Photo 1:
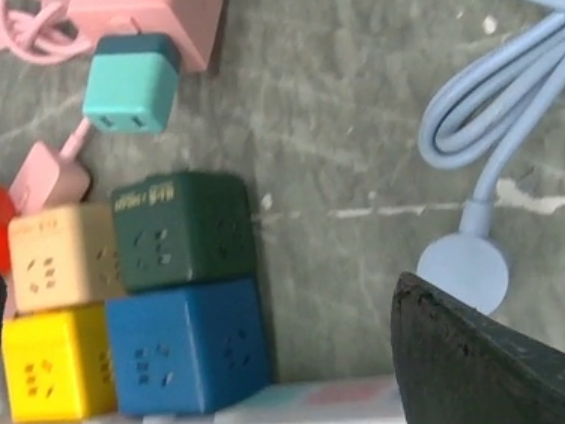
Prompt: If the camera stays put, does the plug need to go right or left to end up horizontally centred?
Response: right

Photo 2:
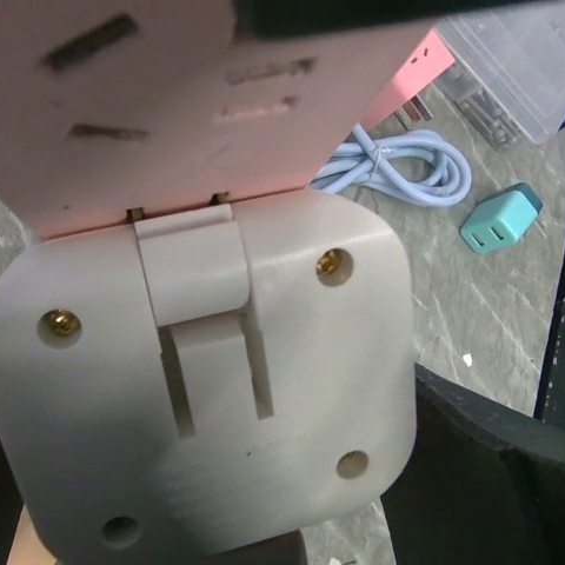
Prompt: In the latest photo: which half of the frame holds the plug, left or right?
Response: right

